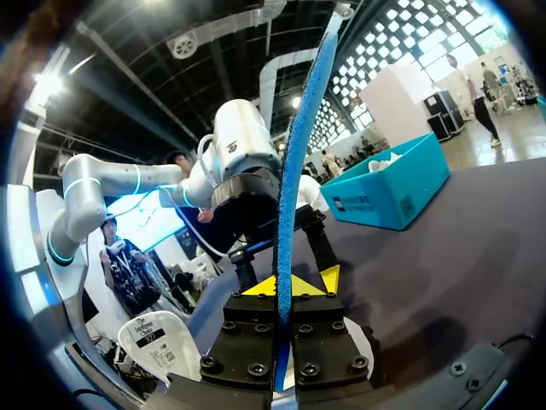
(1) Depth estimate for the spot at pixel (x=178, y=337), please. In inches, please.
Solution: 4.8 in
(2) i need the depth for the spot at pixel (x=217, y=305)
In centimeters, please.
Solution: 49.1 cm
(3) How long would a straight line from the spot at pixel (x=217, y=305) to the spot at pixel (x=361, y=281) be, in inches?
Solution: 17.6 in
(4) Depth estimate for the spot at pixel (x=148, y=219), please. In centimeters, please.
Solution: 148.4 cm
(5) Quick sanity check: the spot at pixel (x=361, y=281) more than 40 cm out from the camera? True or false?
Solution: false
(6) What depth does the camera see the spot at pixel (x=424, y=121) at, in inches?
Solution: 137.3 in
